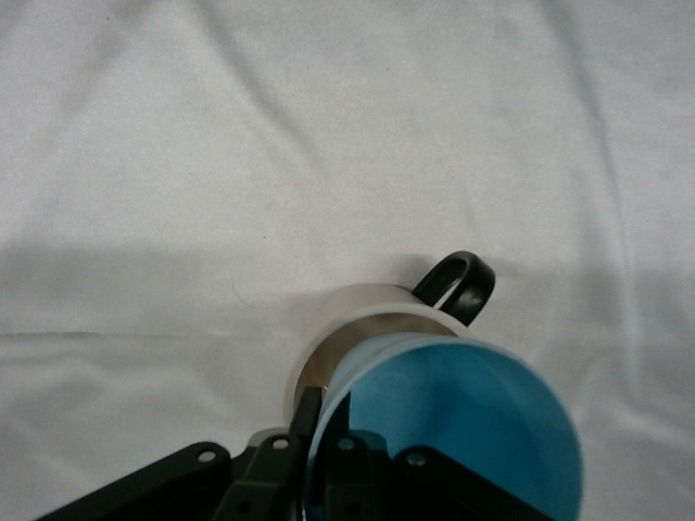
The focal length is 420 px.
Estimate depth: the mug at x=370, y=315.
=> 219 mm
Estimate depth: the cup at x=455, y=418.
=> 184 mm
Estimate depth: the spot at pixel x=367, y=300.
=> 235 mm
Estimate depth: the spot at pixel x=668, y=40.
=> 255 mm
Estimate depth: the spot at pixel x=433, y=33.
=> 249 mm
